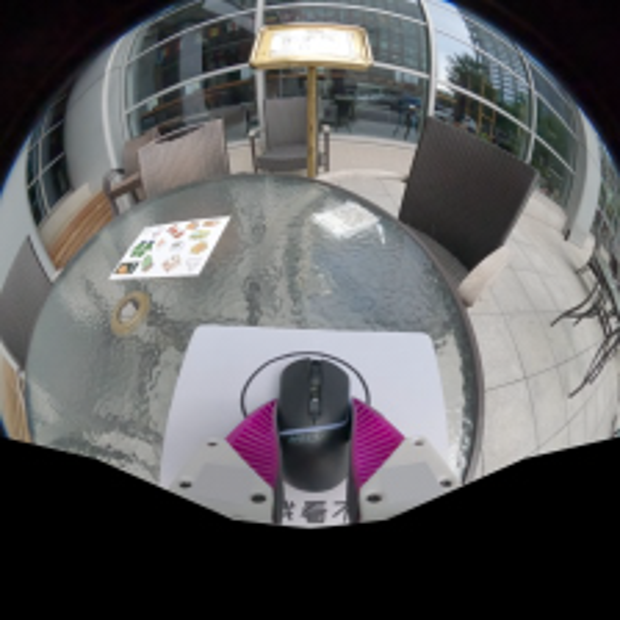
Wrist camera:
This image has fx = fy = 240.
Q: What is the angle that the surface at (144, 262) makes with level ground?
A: 0°.
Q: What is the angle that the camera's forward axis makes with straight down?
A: 37°.
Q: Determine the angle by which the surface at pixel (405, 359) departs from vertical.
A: 89°.
